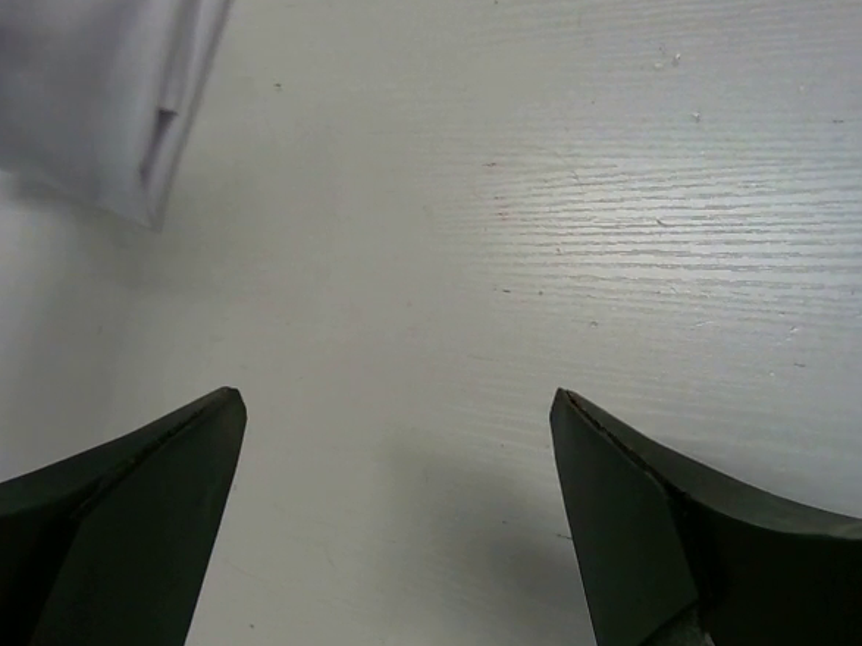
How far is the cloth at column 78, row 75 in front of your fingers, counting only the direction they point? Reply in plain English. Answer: Measured along the approach axis, the fingertips are short of the cloth at column 78, row 75 by 8.9 inches.
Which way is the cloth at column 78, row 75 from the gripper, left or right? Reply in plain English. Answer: The side of the gripper that the cloth at column 78, row 75 is on is the left.
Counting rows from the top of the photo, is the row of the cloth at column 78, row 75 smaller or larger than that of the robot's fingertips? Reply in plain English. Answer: The row number is smaller for the cloth at column 78, row 75.
